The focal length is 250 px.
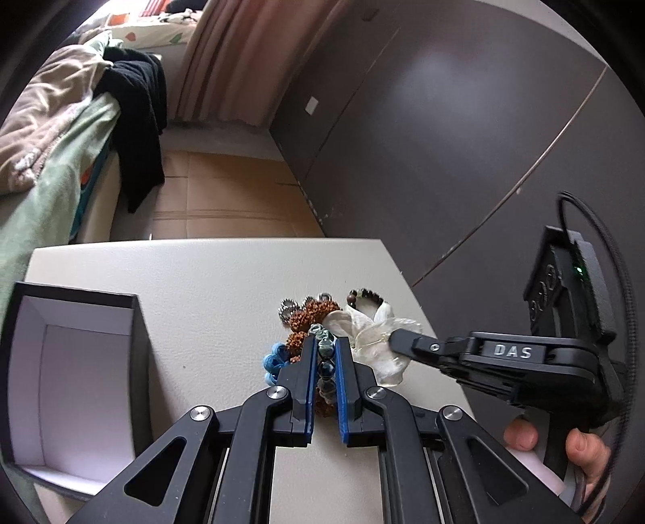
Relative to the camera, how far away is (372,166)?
787 millimetres

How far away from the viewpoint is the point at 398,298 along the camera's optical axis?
29.6 centimetres

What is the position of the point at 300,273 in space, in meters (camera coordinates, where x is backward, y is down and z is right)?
(-0.250, -0.007, -0.025)

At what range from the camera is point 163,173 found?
2.547 feet

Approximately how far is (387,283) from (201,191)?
2.879 ft

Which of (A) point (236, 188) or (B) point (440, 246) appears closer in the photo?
(B) point (440, 246)

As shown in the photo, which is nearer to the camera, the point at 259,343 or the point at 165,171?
the point at 259,343

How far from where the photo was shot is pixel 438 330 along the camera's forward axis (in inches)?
25.04

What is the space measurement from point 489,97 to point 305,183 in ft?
2.925

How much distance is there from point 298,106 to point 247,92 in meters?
0.328

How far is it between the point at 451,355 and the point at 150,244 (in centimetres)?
25.7

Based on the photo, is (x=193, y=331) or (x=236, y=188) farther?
(x=236, y=188)

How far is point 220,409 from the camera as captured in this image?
0.145 meters

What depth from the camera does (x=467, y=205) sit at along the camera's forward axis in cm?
54.0

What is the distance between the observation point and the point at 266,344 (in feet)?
0.628

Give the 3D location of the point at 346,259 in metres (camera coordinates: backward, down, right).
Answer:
(-0.294, -0.025, 0.026)

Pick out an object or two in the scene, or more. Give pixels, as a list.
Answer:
- grey bead strand (325, 363)
- upright black housing (564, 278)

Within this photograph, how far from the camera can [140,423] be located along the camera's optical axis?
0.285 ft
